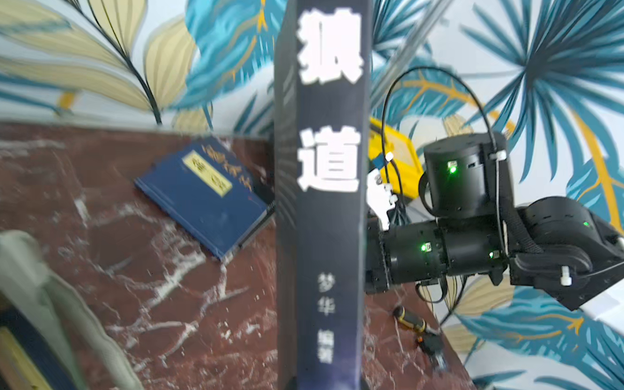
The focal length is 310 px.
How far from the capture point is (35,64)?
0.497 meters

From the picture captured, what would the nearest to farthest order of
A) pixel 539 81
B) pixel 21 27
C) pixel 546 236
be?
pixel 546 236 → pixel 21 27 → pixel 539 81

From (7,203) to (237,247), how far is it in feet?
1.020

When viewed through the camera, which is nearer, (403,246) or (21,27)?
(403,246)

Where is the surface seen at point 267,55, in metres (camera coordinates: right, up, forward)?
(-0.091, 0.272, 0.674)

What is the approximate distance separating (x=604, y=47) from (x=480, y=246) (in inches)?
21.13

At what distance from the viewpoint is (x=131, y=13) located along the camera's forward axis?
50.6cm

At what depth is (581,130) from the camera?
0.573m

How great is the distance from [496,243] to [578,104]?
1.608 feet

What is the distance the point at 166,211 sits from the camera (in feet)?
1.726

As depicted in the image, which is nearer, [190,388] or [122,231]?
[190,388]

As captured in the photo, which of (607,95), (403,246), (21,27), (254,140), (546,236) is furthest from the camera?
(254,140)

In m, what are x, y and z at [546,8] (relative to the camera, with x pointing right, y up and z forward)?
(0.461, 0.341, 0.613)

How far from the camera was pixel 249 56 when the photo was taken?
0.657 metres

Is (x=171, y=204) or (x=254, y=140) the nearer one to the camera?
(x=171, y=204)

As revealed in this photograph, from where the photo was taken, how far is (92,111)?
0.588 meters

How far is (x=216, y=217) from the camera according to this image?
55.7 centimetres

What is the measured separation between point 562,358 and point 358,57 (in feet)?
2.681

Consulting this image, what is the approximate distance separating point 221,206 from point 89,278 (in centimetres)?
21.4

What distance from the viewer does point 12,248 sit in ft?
0.677

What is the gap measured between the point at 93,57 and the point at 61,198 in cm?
21.8

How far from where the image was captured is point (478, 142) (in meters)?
0.266

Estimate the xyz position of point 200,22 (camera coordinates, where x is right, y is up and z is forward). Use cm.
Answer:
(-19.0, 27.6, 56.2)
